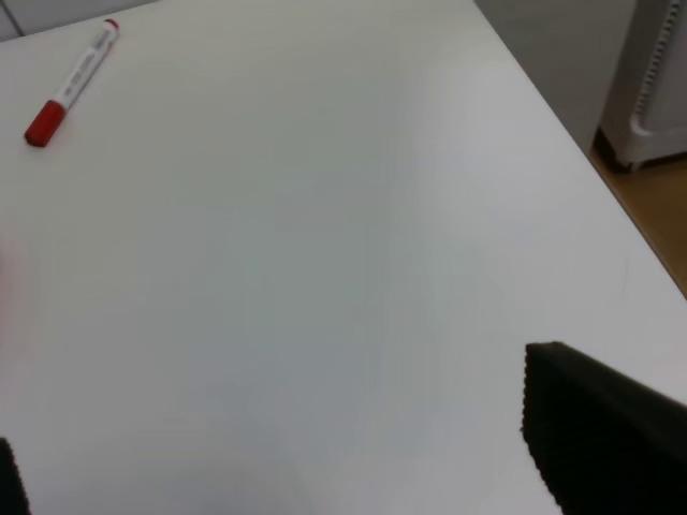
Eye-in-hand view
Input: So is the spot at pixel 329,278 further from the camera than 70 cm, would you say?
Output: no
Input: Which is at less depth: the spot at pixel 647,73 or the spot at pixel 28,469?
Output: the spot at pixel 28,469
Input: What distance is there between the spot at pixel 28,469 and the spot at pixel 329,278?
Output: 18.5 cm
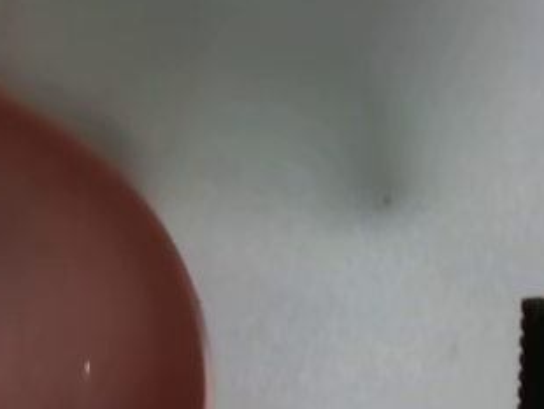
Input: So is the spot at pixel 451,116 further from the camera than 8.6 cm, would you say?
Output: yes
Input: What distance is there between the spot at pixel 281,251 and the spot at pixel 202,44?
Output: 3.6 cm
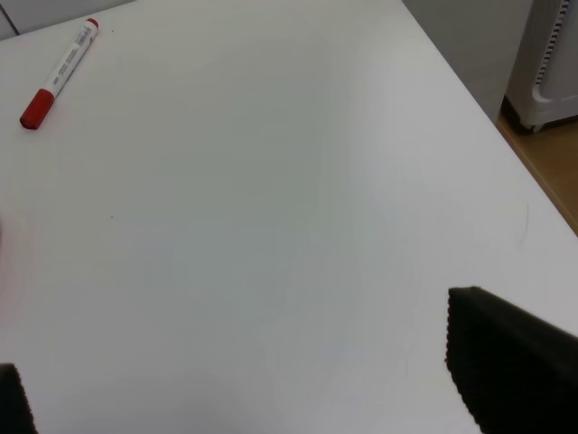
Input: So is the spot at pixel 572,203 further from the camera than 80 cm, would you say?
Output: yes
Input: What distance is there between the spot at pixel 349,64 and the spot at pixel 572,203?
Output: 82.8 cm
